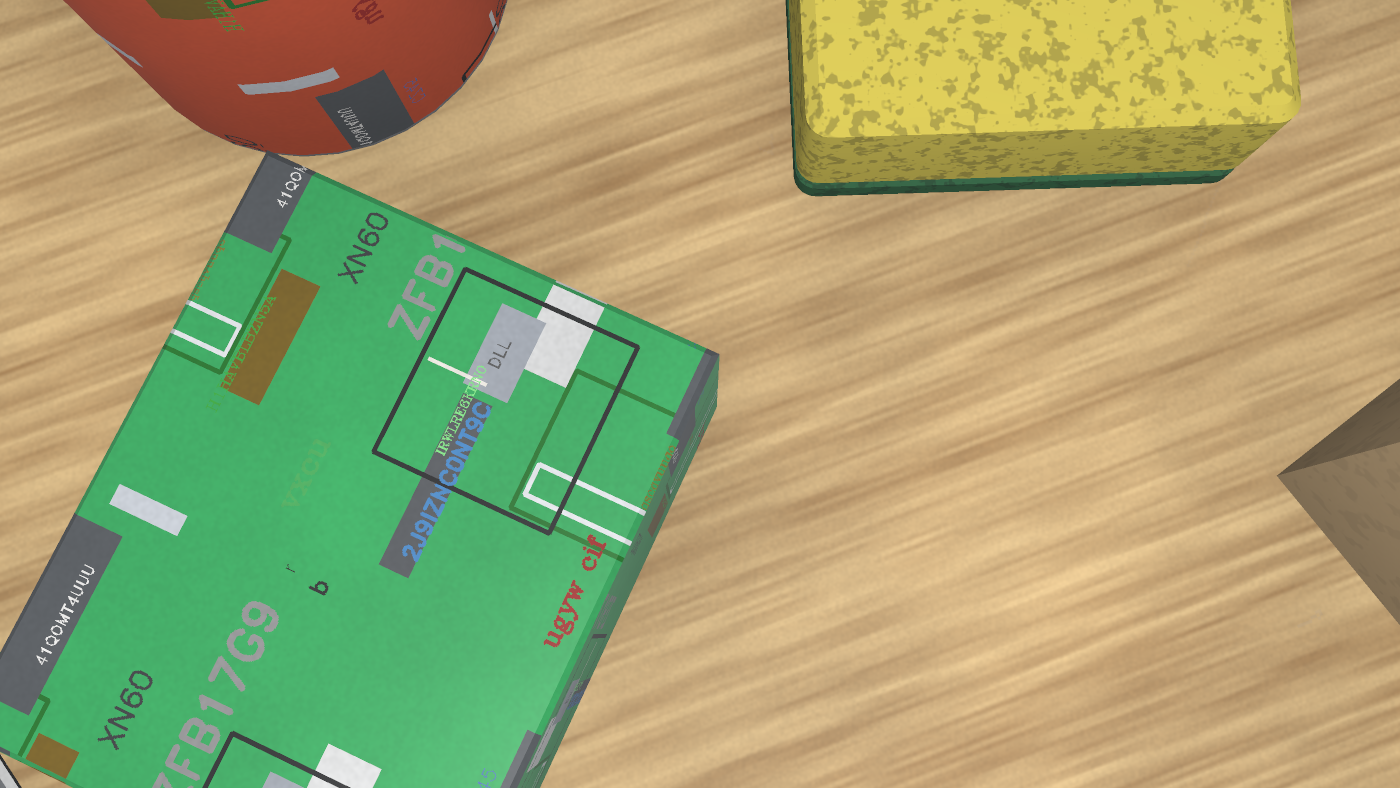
Query: Given point column 314, row 509 and point column 496, row 14, return the one closer to the camera. Answer in a sentence.
Result: Point column 314, row 509 is nearer.
Query: Distance of point column 205, row 537 from the lens? (Unit: mm) Answer in a sentence.
Result: It's roughly 180 millimeters from the lens.
Query: Work out whether point column 369, row 385 or point column 471, row 58 is the more distant one. Answer in a sentence.
Result: I'd go with point column 471, row 58.
Query: Estimate the distance between the camera and point column 1261, row 749. (Unit: mm) Tell me briefly.
Result: Depth: 220 millimeters.
Query: How much distance separates the camera from point column 632, row 584? (Unit: mm) Tell me briefly.
Result: Maybe 219 millimeters.
